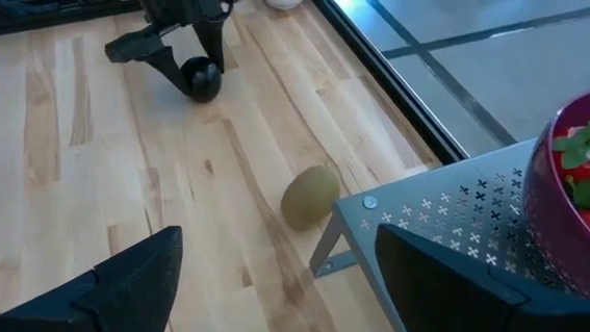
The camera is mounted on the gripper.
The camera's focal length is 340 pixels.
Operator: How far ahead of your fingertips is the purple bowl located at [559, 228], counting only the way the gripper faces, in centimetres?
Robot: 4.9
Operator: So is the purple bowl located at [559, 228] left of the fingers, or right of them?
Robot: right
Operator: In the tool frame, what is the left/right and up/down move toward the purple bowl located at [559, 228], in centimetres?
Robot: 13.5 to the right, 2.1 down
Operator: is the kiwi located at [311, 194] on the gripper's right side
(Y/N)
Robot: Y
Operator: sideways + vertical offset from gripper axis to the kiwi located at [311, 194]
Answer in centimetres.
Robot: 4.6 to the right, 7.3 down
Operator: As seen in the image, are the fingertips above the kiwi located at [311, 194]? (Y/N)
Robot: N
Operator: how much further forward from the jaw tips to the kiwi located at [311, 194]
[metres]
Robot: 0.223
